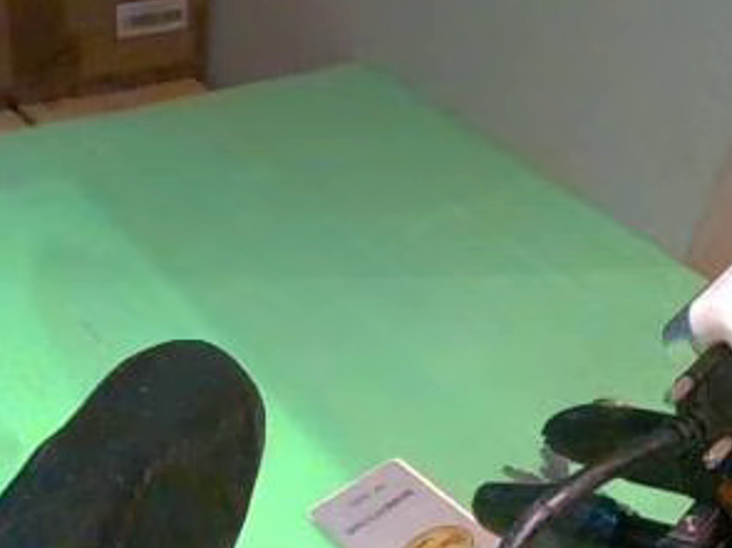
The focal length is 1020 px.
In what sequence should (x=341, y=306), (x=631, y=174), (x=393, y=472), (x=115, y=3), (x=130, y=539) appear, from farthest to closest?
(x=115, y=3) → (x=631, y=174) → (x=341, y=306) → (x=393, y=472) → (x=130, y=539)

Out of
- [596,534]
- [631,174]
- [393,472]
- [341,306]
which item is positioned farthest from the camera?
[631,174]

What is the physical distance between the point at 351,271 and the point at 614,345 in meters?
0.143

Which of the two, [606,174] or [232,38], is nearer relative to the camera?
[606,174]

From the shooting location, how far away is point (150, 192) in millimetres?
570

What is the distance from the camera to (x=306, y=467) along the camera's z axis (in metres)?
0.411

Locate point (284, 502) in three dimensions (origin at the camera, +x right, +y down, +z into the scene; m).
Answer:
(-0.031, 0.089, 0.394)

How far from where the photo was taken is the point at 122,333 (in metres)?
0.465

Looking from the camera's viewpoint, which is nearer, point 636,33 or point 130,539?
point 130,539

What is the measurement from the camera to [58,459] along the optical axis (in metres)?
0.075

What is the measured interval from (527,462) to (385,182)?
0.789 feet

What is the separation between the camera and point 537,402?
0.466m

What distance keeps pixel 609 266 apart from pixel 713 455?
34.0 centimetres

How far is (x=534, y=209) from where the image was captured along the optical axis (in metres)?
0.625

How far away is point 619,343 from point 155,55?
520 mm

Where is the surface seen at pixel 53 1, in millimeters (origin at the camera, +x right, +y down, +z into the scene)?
(-235, -206, 794)

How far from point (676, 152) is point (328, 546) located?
13.32 inches

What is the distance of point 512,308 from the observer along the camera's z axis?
530mm

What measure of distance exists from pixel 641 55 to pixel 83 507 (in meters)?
0.567

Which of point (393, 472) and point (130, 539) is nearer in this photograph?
point (130, 539)

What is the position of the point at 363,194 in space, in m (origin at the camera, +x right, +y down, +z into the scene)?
(0.000, -0.046, 0.604)

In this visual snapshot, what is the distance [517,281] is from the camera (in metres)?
0.552

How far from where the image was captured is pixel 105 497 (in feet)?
0.233
